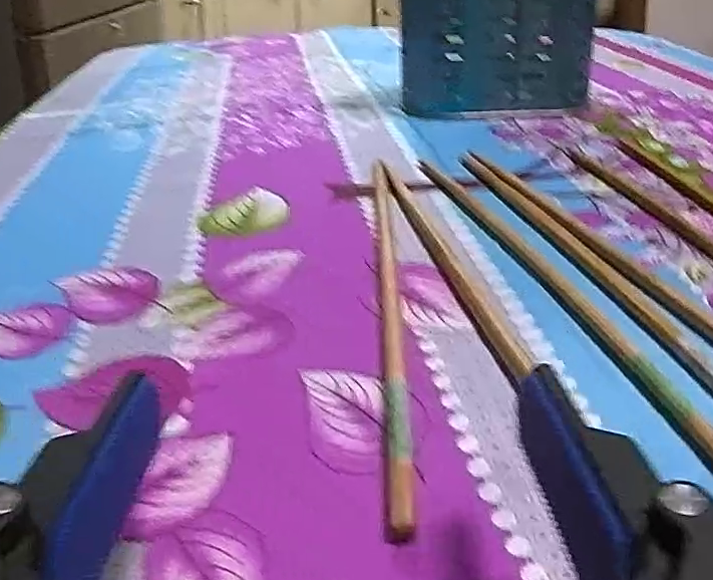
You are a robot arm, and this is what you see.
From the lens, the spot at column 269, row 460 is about 15.8 centimeters away.
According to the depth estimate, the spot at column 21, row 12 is 75.5 centimeters from the camera.
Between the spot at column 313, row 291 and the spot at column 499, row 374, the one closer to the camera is the spot at column 499, row 374.
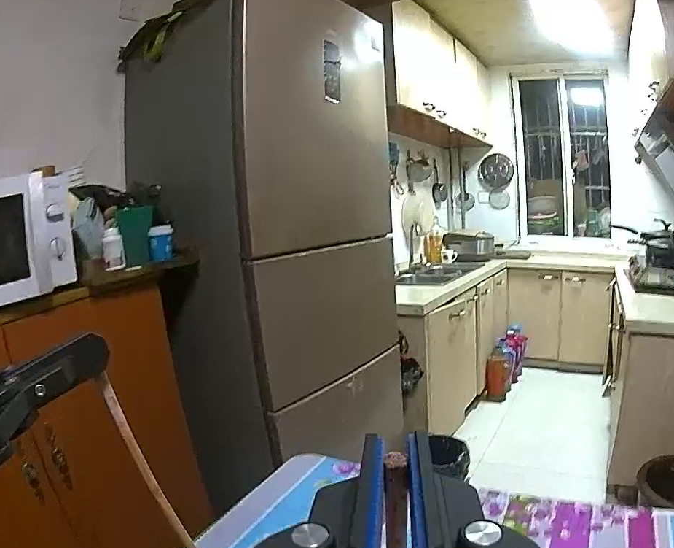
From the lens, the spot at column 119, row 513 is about 86.1 centimeters away.
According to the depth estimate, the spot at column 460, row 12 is 219.3 centimeters from the camera.
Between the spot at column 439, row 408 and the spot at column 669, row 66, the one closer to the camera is the spot at column 669, row 66.
